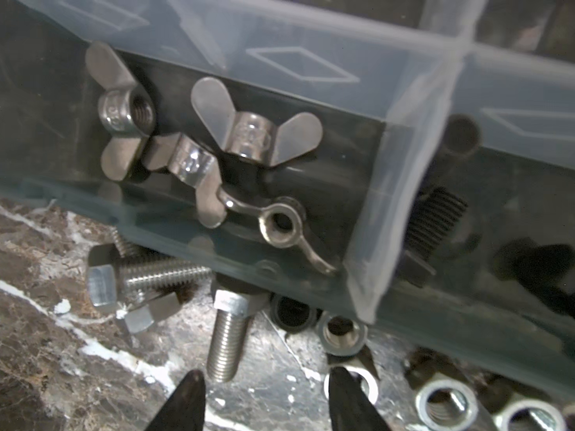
In a coordinate system for this image where y increases upward, would the silver nut at (446, 403) get a lower y value than the silver bolt at (240, 299)? Format: JSON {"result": "yes"}
A vertical line sweeps across the photo from left to right. Which does it reach last, the silver bolt at (240, 299) or the silver nut at (446, 403)? Format: JSON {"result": "the silver nut"}
If the robot's leftward approach in the camera view was meant to end in line with the silver nut at (446, 403), which error did it make, stopped short or overshot? Format: JSON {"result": "overshot"}
